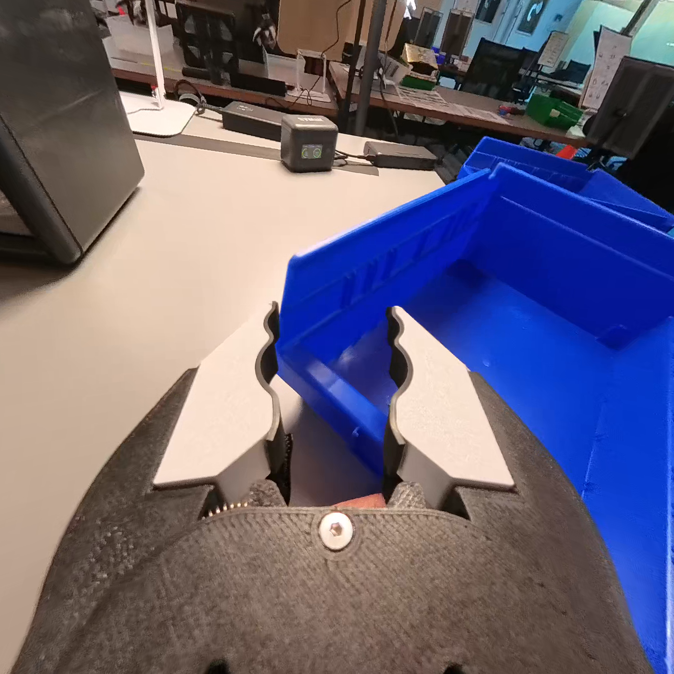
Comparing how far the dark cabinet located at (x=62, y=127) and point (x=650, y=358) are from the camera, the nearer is the dark cabinet located at (x=62, y=127).
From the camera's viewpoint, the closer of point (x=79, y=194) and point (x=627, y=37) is point (x=79, y=194).
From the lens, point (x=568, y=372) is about 25.6 centimeters away.
